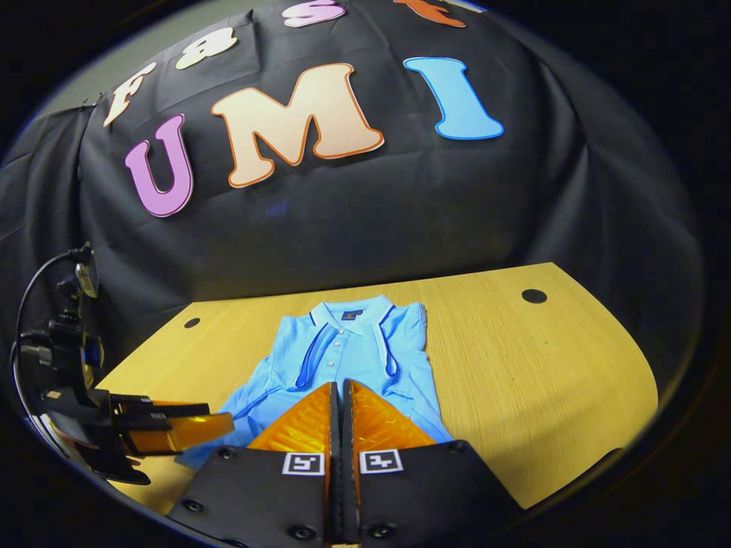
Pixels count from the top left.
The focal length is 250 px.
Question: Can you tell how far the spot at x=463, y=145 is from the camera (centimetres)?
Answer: roughly 42.7 centimetres

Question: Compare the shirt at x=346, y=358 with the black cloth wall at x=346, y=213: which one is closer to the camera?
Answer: the shirt

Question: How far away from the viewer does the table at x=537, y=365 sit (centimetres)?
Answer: roughly 25.8 centimetres

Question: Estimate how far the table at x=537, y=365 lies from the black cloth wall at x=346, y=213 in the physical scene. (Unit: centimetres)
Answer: roughly 47.9 centimetres

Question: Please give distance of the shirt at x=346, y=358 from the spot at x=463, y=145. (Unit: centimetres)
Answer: roughly 52.6 centimetres

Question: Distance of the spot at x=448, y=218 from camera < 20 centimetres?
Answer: no

